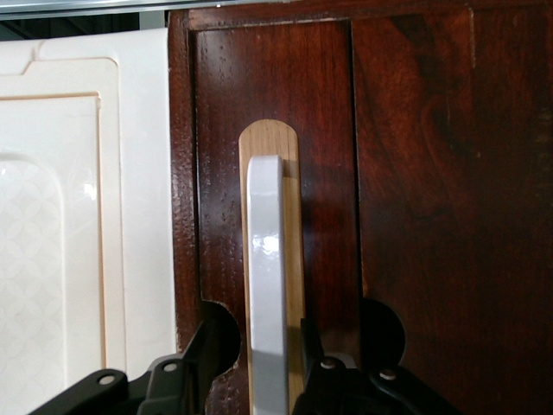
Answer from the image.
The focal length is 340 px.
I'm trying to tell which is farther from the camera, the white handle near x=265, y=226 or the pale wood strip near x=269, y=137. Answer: The pale wood strip is more distant.
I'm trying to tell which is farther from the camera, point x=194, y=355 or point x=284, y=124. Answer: Point x=284, y=124 is more distant.
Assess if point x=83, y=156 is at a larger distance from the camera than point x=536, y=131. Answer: Yes
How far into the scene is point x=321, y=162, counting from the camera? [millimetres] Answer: Estimated at 163 millimetres.
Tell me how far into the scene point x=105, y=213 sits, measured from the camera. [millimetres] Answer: Roughly 178 millimetres from the viewpoint.
